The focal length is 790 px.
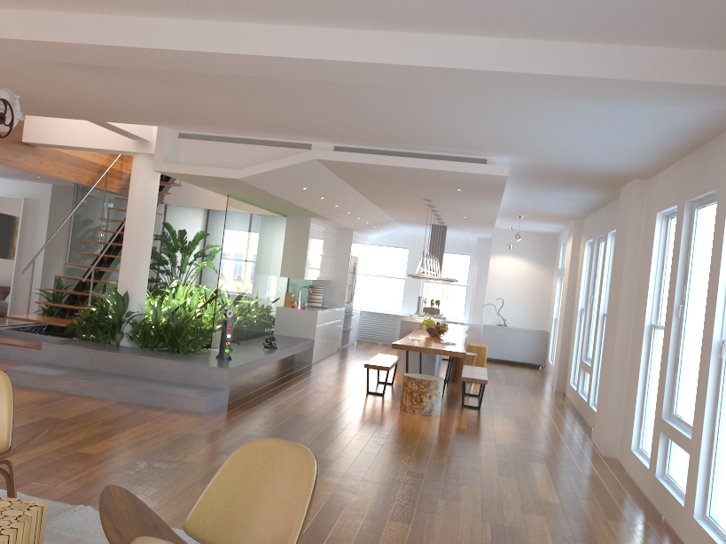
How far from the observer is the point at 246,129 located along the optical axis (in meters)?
7.28

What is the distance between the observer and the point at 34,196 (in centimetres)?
1254

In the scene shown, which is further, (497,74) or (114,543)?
(497,74)

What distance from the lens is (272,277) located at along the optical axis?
1201 centimetres

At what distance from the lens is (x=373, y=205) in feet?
38.5

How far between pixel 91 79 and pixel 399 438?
415 cm

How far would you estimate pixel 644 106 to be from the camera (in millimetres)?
4827

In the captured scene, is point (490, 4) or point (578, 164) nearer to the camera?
point (490, 4)

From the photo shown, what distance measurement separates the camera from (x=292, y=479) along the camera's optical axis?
10.9 feet

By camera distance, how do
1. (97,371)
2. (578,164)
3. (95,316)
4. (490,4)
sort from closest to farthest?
(490,4), (578,164), (97,371), (95,316)

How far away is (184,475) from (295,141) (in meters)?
3.52

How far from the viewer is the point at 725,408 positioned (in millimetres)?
4917

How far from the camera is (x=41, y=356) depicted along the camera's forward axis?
8.33m

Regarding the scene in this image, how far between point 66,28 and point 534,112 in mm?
2993

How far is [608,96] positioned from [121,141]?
6149 millimetres

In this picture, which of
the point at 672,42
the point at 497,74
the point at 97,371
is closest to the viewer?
the point at 672,42

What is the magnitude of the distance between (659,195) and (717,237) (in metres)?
1.95

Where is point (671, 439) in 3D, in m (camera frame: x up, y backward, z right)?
(-1.21, -5.78, 2.23)

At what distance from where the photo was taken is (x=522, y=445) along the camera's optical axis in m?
7.79

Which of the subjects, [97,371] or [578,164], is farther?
[97,371]

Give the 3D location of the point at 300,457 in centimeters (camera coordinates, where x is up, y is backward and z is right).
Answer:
(-79, -336, -27)

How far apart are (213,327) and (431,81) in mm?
5541

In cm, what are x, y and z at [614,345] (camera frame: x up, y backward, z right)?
(-71, -775, 245)
